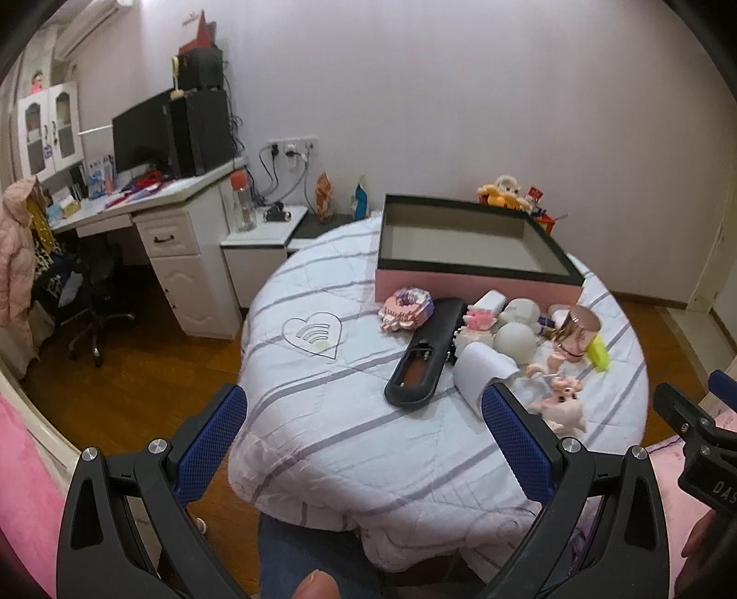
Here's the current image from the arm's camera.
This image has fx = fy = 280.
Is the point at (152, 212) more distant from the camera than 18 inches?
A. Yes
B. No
A.
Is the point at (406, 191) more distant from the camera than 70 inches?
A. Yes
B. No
B.
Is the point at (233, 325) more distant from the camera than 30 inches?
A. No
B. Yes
B.
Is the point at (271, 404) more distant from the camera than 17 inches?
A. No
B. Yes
A.
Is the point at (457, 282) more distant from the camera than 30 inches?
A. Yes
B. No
B.
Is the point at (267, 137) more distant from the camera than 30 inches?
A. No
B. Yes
B.
